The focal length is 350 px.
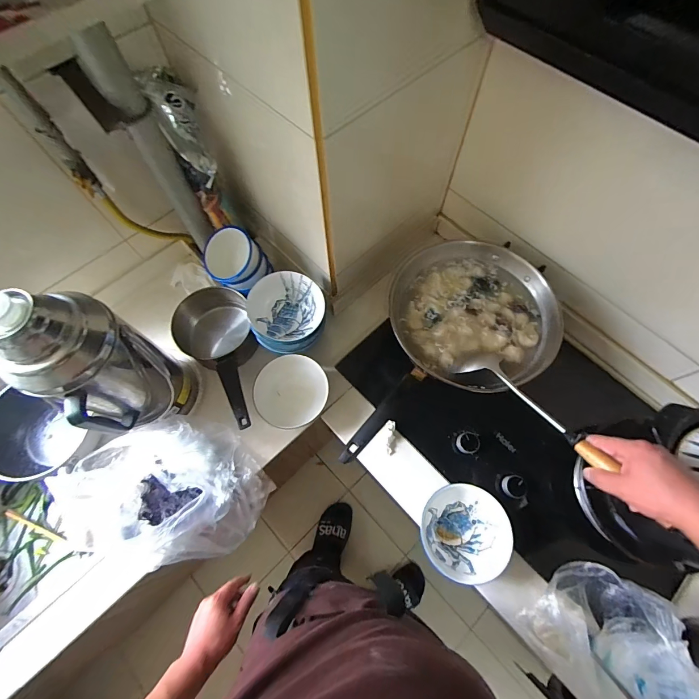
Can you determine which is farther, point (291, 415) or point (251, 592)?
point (291, 415)

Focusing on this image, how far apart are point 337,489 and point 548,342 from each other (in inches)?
45.32

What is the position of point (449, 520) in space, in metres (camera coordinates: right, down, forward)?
(0.189, 0.324, 0.671)

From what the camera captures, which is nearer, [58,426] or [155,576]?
[58,426]

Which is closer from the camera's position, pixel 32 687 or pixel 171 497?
pixel 171 497

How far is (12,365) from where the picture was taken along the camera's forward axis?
0.464m

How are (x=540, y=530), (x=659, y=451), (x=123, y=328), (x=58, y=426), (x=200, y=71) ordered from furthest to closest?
(x=58, y=426), (x=540, y=530), (x=200, y=71), (x=123, y=328), (x=659, y=451)

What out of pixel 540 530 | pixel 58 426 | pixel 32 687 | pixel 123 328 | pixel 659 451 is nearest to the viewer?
pixel 659 451

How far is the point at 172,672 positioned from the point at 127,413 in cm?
39.3

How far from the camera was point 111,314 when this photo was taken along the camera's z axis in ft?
1.707

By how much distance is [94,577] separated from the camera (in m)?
0.661

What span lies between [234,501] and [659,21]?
2.779 feet

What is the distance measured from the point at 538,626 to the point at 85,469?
2.711ft

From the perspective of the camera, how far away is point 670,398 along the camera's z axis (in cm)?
73.6

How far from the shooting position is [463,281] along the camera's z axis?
732mm

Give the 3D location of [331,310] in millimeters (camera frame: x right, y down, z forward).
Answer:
(-42, -90, 824)

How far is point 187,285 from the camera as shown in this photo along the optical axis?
0.851 metres

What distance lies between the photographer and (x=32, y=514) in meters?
0.934

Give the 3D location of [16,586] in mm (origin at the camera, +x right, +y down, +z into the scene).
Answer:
(-835, 593, 888)

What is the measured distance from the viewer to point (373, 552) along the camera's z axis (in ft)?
4.583

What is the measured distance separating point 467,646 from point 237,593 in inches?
44.63

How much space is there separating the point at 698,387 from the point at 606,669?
1.701 feet

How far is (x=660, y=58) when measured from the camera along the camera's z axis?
14.94 inches
